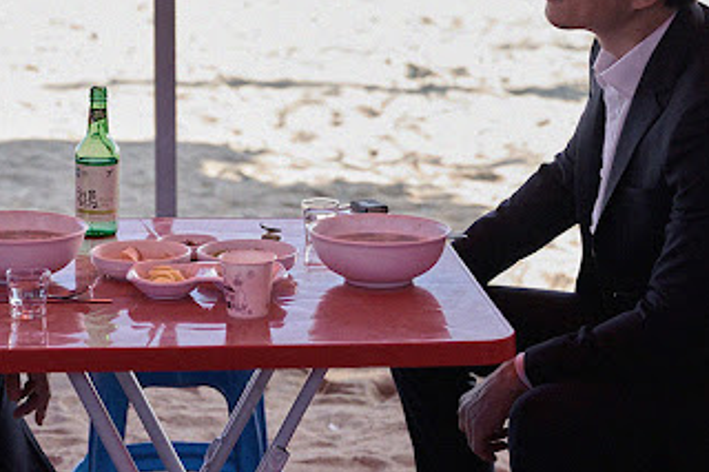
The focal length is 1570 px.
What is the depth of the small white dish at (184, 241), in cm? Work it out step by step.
Endpoints: (158, 238), (216, 238)
Real span ~ 9.2 cm
Span in the image = 216 - 158 = 58 px
Depth = focal length * real span / span in the image = 1570 * 9.2 / 58 = 249.0 cm
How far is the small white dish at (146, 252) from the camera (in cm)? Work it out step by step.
Endpoints: (96, 271), (190, 248)
Real span ~ 14.2 cm
Span in the image = sqrt((190 - 96)**2 + (271 - 248)**2) = 97 px
Depth = focal length * real span / span in the image = 1570 * 14.2 / 97 = 229.8 cm
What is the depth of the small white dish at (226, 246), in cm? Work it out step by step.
Endpoints: (197, 248), (296, 258)
Real span ~ 15.0 cm
Span in the image = sqrt((296 - 197)**2 + (258 - 248)**2) = 100 px
Depth = focal length * real span / span in the image = 1570 * 15.0 / 100 = 235.5 cm
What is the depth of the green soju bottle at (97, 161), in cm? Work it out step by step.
Endpoints: (97, 86), (97, 238)
Real span ~ 24.7 cm
Span in the image = 238 - 86 = 152 px
Depth = focal length * real span / span in the image = 1570 * 24.7 / 152 = 255.1 cm
